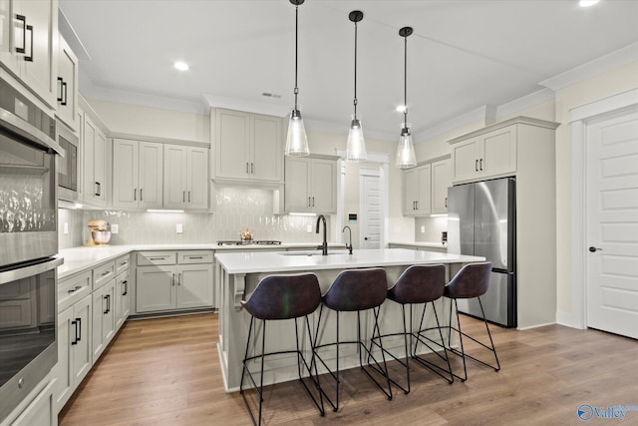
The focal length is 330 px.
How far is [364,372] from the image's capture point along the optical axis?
2619 mm

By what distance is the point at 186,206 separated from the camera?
4543 mm

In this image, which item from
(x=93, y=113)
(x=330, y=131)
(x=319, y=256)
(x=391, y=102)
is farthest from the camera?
(x=330, y=131)

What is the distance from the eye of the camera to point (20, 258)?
1095 millimetres

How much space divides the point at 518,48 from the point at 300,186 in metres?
3.19

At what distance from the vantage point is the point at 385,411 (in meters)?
2.07

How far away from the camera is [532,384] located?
7.97 feet

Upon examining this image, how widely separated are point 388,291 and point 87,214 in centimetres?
399

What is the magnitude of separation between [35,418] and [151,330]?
102 inches

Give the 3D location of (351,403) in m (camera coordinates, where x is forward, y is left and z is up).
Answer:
(2.16, -0.21, -1.24)

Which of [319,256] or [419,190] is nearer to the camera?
[319,256]

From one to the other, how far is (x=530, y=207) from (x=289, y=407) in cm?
344

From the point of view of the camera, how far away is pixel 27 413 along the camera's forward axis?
1153 millimetres

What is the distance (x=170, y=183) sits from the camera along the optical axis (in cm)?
447

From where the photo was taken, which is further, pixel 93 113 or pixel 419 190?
pixel 419 190

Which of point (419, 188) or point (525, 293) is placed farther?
point (419, 188)

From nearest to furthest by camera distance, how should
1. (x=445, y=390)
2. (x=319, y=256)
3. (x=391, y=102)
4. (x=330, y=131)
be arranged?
(x=445, y=390) → (x=319, y=256) → (x=391, y=102) → (x=330, y=131)

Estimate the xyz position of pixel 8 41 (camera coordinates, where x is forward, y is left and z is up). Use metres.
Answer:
(1.14, 1.07, 0.59)

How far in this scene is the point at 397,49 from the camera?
3311 millimetres

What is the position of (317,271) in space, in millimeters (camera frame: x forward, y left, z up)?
(2594, 12, -460)

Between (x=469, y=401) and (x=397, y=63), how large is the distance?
10.5ft

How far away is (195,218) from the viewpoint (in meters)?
4.84

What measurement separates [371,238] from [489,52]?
3.61 m
